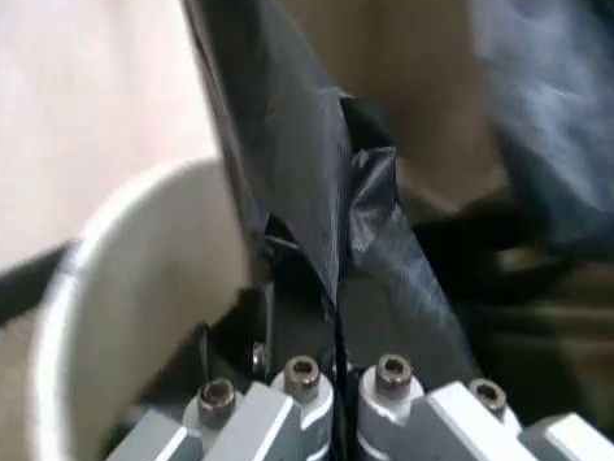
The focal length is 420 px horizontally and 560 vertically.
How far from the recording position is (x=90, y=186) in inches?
18.72

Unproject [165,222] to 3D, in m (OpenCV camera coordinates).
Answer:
(-0.086, -0.004, 0.253)

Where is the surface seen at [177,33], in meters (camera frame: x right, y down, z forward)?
(-0.149, -0.169, 0.484)

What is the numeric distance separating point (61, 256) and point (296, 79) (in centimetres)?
46.0

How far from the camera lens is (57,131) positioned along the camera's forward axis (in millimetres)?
423

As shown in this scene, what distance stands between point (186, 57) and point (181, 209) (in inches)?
11.66

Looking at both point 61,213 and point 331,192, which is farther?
point 61,213

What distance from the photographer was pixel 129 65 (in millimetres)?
455

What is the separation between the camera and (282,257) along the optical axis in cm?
12.0

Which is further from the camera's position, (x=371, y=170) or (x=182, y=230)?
(x=182, y=230)

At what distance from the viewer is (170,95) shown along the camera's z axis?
1.675 feet

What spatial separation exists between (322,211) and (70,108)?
40.5cm

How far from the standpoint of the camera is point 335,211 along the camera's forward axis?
116mm

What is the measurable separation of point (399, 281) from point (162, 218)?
0.17 meters

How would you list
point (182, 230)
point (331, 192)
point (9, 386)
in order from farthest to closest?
1. point (9, 386)
2. point (182, 230)
3. point (331, 192)

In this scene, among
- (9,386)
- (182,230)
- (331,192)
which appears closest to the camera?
(331,192)

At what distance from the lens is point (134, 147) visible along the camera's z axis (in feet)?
1.64

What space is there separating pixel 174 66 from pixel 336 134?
0.43m

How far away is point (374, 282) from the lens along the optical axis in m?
0.12

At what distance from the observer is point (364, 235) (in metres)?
0.13

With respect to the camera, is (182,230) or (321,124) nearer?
(321,124)

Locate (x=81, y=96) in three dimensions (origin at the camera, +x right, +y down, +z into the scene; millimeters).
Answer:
(-234, -104, 429)
